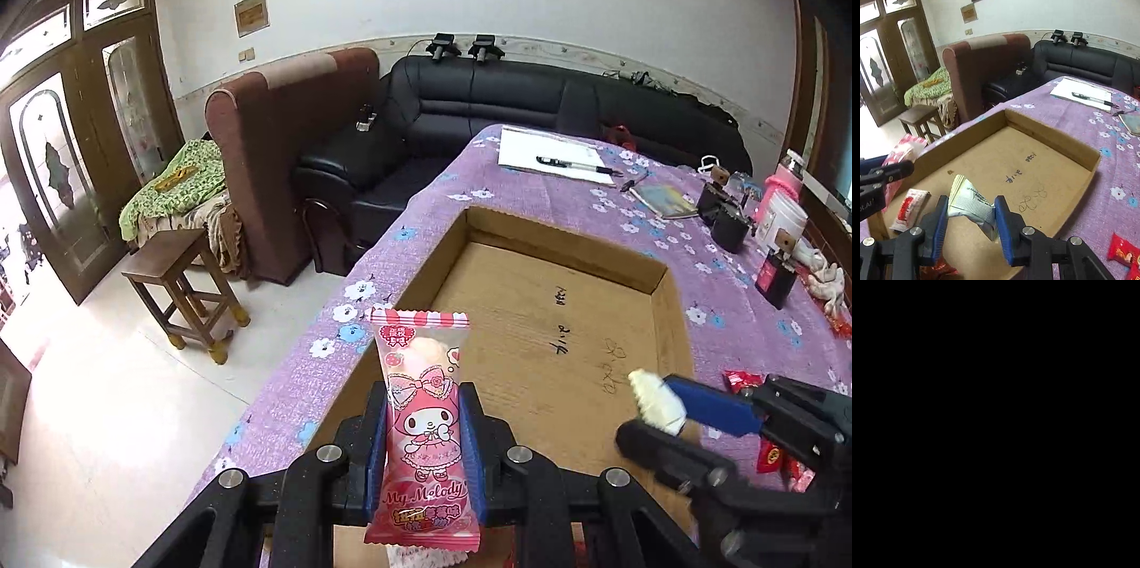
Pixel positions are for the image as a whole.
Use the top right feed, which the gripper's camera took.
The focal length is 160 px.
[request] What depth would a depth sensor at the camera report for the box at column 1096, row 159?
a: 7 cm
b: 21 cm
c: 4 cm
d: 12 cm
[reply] b
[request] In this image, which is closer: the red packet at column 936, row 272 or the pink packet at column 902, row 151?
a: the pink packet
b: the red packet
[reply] b
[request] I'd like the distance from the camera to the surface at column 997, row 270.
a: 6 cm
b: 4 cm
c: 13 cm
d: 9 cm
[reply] c
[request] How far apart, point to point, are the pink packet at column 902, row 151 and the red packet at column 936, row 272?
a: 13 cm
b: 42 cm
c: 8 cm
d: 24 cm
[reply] a
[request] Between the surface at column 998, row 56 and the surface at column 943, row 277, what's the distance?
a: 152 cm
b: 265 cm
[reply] a
